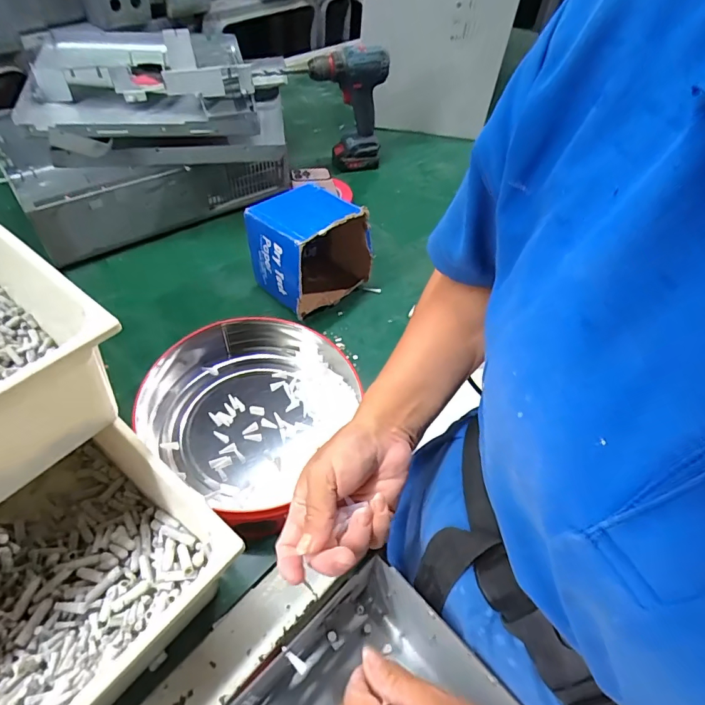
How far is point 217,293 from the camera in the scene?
2.214 ft

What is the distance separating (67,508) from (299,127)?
2.949ft

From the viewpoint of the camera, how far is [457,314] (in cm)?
35.3

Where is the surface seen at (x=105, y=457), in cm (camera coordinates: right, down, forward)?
(-26.1, 11.1, 46.3)

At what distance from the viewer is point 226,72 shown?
0.664 m

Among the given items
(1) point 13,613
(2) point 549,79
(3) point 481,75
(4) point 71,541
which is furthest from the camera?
(3) point 481,75

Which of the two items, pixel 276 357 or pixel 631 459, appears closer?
pixel 631 459

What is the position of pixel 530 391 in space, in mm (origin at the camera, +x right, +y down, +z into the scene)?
(73, 16, 181)

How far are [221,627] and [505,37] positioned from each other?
48.50 inches

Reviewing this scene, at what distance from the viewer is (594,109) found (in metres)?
0.177

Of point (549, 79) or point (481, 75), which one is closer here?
point (549, 79)

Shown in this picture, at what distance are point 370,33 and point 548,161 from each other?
993 millimetres

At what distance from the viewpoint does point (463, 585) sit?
0.291m

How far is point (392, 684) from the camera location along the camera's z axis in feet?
0.912

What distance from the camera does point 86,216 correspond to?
2.018 feet

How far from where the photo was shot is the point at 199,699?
13.79 inches

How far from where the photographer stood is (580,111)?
0.598ft

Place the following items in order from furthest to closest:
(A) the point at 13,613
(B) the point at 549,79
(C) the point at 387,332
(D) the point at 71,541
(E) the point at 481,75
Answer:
1. (E) the point at 481,75
2. (C) the point at 387,332
3. (D) the point at 71,541
4. (A) the point at 13,613
5. (B) the point at 549,79

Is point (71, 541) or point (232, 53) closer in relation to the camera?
point (71, 541)

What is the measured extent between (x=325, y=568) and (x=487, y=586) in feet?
0.336

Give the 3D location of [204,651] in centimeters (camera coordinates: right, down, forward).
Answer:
(-12.6, 25.4, 37.3)

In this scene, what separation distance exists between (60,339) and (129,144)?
1.104 feet

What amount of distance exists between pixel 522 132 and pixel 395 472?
8.84 inches
